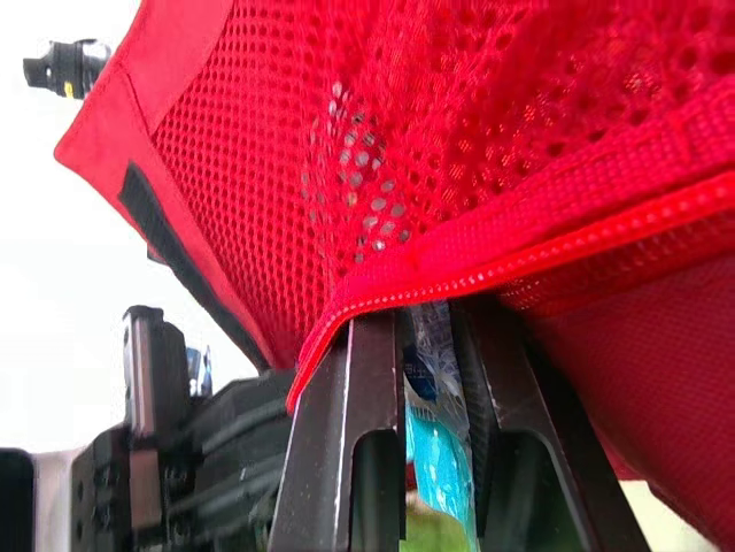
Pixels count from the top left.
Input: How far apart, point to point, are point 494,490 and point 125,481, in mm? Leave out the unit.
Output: 100
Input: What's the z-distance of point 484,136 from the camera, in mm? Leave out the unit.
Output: 73
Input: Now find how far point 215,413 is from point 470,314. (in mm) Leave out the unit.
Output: 75
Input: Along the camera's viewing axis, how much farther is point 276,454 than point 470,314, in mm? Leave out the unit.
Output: 25
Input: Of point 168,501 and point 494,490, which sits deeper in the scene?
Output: point 168,501
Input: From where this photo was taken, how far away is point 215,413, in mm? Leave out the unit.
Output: 114
